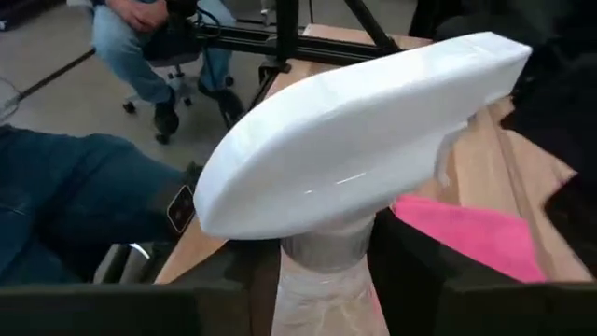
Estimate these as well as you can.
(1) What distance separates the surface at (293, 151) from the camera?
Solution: 6.6 centimetres
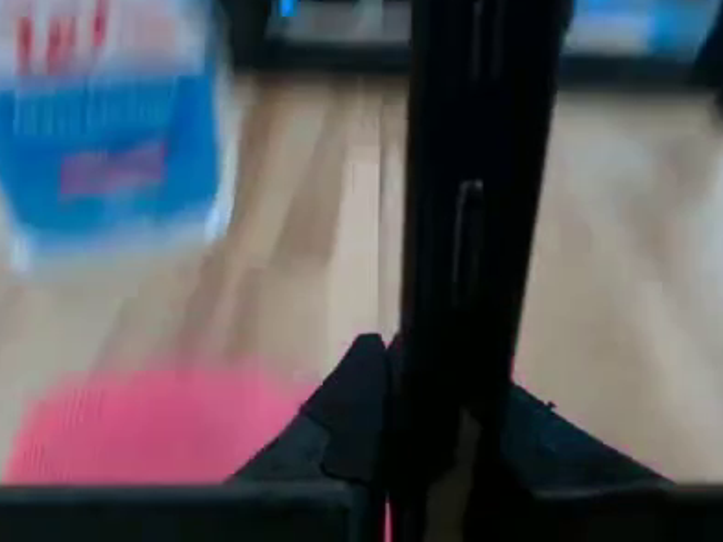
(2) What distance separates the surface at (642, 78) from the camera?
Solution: 45.4 centimetres
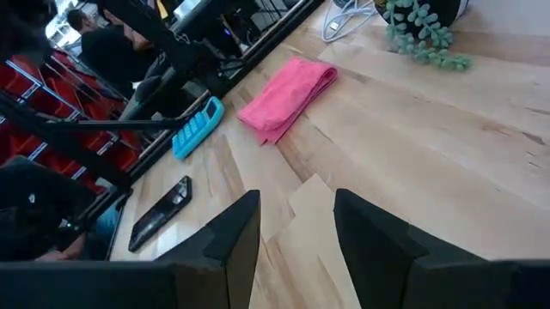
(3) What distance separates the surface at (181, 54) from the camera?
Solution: 61.0 centimetres
